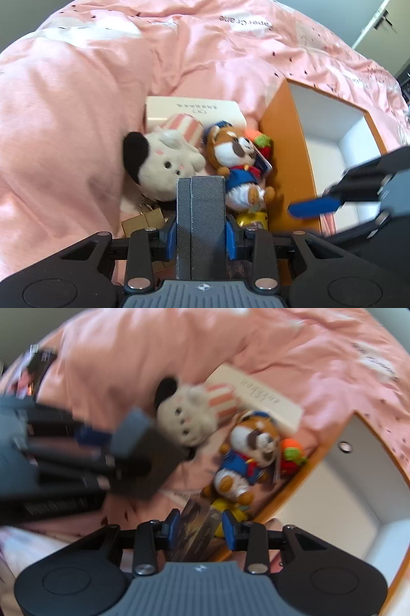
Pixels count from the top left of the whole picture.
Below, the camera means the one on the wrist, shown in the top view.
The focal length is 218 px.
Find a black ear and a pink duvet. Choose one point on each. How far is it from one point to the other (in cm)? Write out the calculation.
Black ear: at (136, 153), depth ~ 21.9 cm
Pink duvet: at (72, 96), depth ~ 16.9 cm
Gap across the image ~ 7.5 cm
Depth gap = 21.9 - 16.9 = 5.0 cm
Distance = sqrt(gap across the image**2 + depth gap**2) = sqrt(7.5**2 + 5.0**2) = 9.0 cm
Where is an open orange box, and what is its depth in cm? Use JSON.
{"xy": [281, 137], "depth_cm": 30.6}
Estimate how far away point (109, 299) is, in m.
0.050
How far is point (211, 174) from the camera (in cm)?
29.3
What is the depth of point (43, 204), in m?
0.121
